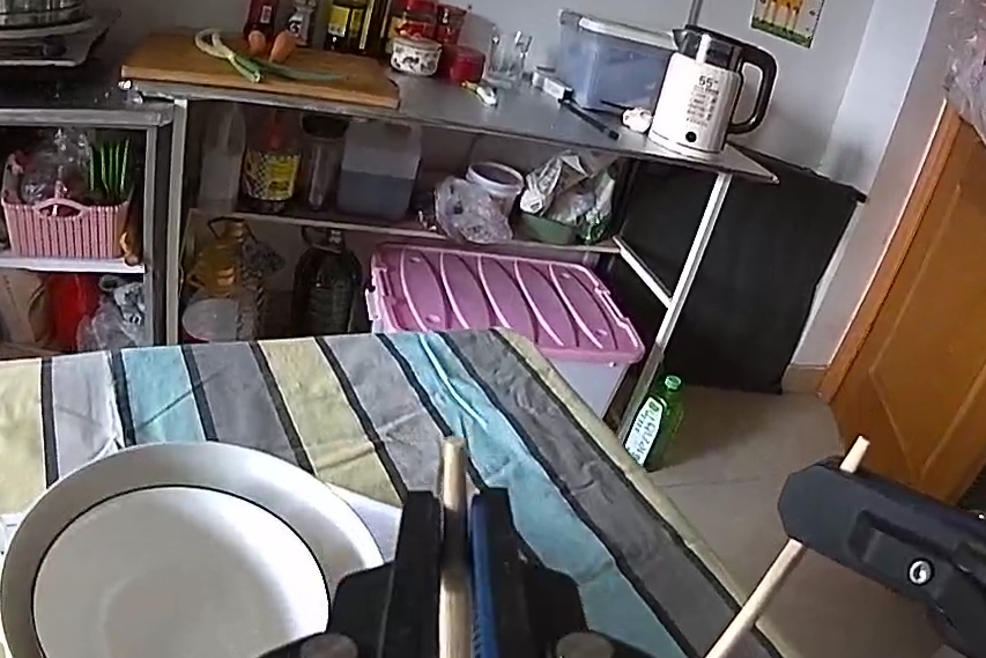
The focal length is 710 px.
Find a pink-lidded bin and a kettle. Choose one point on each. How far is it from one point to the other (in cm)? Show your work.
Pink-lidded bin: at (561, 307), depth ~ 148.7 cm
Kettle: at (695, 113), depth ~ 121.4 cm
Gap in the image plane ~ 41.1 cm
Depth gap = 148.7 - 121.4 = 27.3 cm
Total distance = sqrt(gap in the image plane**2 + depth gap**2) = sqrt(41.1**2 + 27.3**2) = 49.3 cm
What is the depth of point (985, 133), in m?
1.138
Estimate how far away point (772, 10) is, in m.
1.605
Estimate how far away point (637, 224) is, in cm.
166.6
